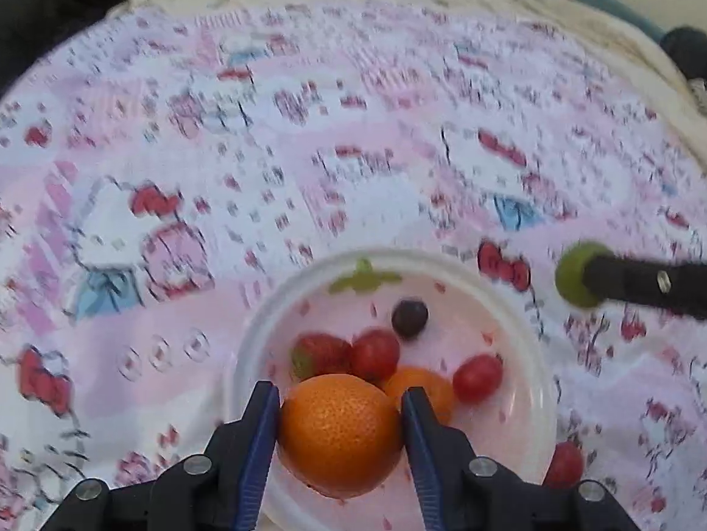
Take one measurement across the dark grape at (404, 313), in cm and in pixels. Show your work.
True size: about 2.4 cm
Endpoints: (395, 304), (422, 330)
Apparent size = sqrt((422 - 395)^2 + (330 - 304)^2) = 37 px
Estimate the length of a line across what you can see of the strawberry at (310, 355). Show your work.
True size: about 3.3 cm
Endpoints: (290, 359), (349, 348)
Apparent size = sqrt((349 - 290)^2 + (359 - 348)^2) = 60 px
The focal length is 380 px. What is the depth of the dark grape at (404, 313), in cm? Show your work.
Depth = focal length * true size / apparent size = 380 * 2.4 / 37 = 24.6 cm
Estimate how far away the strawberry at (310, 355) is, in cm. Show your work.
Depth = focal length * true size / apparent size = 380 * 3.3 / 60 = 20.9 cm
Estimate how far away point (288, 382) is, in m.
0.214
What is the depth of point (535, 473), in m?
0.181
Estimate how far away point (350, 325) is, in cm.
23.9
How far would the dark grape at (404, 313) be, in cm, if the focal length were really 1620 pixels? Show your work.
Depth = focal length * true size / apparent size = 1620 * 2.4 / 37 = 105.1 cm
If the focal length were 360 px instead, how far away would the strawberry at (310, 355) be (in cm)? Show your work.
Depth = focal length * true size / apparent size = 360 * 3.3 / 60 = 19.8 cm
